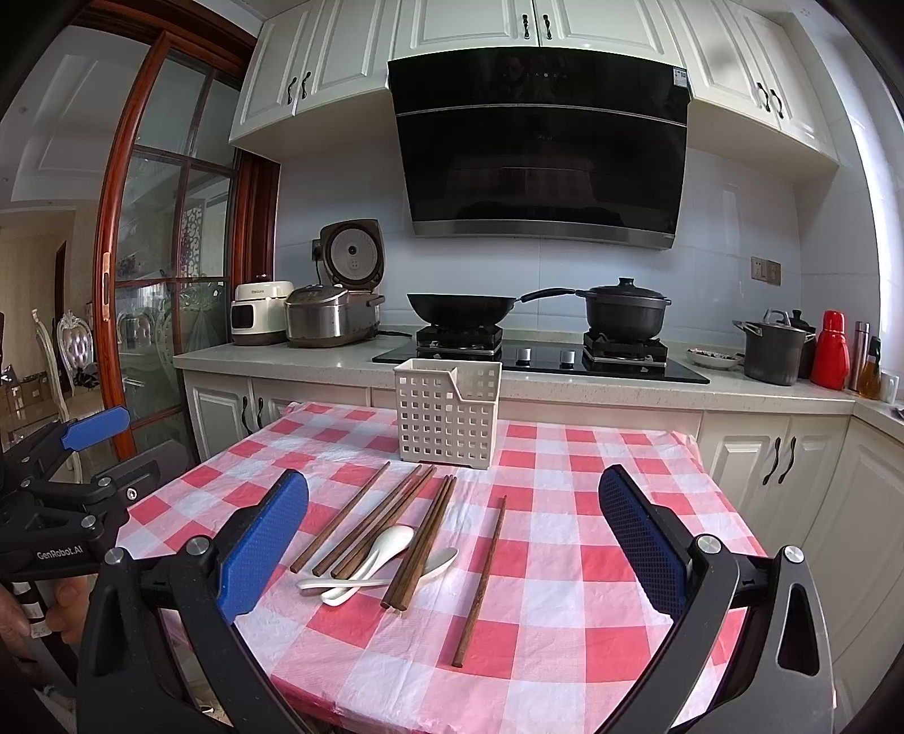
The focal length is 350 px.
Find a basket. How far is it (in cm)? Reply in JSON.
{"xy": [447, 401], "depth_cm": 49.4}
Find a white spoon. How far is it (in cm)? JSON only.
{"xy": [394, 538], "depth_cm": 32.9}
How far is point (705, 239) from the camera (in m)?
1.00
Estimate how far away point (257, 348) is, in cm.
102.6
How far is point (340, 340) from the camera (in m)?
1.03
